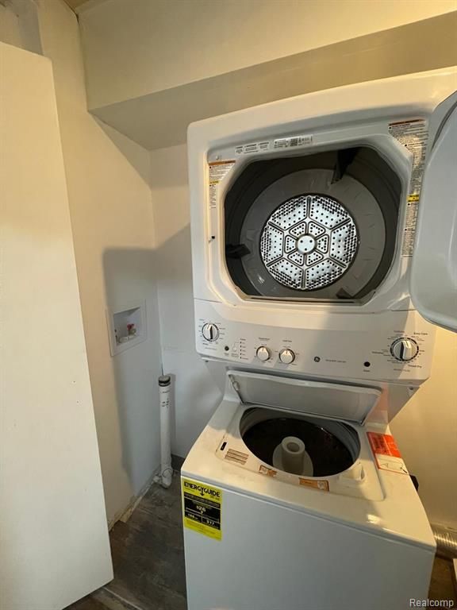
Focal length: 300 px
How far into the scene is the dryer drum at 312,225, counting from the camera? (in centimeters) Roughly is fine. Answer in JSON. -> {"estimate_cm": 83}
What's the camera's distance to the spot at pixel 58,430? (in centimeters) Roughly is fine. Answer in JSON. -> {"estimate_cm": 92}
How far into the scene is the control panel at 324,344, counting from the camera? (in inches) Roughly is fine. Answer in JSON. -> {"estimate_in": 30}
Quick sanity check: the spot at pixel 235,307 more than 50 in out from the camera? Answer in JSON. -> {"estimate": false}
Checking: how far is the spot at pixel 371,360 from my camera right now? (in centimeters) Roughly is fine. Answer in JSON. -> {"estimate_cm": 73}
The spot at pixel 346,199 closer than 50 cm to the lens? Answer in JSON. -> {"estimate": false}
